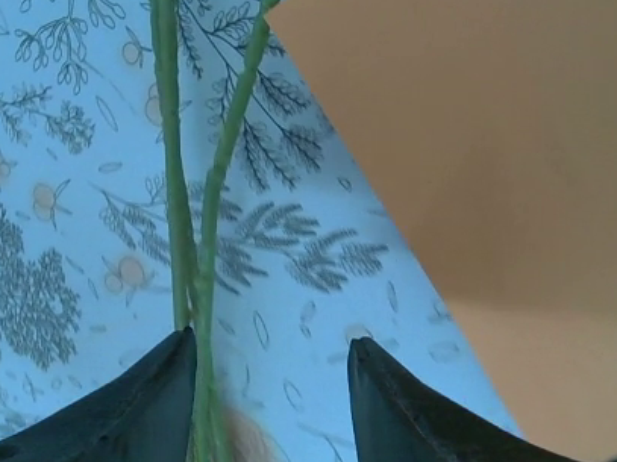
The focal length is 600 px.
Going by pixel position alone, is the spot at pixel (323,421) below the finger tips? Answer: Yes.
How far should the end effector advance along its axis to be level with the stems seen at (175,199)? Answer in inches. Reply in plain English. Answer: In the pointing direction, the distance still to close between the jaws and the stems seen at (175,199) is 2.6 inches.
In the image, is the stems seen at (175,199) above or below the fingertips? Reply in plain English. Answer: The stems seen at (175,199) appears above the fingertips in the image.
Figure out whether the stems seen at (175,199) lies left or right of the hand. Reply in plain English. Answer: In the photo, the stems seen at (175,199) is found to the left of the gripper.
